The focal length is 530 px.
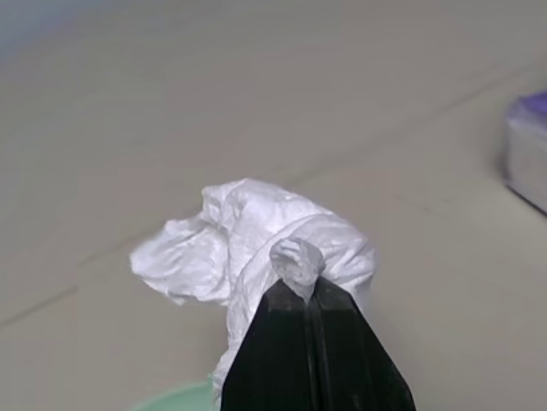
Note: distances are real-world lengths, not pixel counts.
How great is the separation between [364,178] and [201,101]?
0.713ft

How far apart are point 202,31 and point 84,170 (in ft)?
0.80

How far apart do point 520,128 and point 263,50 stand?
32.3 centimetres

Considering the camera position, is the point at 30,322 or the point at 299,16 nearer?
the point at 30,322

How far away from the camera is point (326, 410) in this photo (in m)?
0.08

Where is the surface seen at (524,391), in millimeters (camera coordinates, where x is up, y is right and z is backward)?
(-83, 112, -234)

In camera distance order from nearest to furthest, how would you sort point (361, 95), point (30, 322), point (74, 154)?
point (30, 322)
point (361, 95)
point (74, 154)

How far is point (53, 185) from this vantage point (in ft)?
1.64

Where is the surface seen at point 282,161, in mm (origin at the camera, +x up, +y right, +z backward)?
(33, 6, -409)

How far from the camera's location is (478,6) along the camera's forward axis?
48.0 centimetres

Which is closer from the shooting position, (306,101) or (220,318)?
(220,318)

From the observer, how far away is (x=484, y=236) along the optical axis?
301 mm

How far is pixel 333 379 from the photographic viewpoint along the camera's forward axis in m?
0.08

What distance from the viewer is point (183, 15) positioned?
703 millimetres

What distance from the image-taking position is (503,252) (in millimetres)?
289

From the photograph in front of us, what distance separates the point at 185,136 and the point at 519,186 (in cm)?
28.5

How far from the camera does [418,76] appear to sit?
432mm
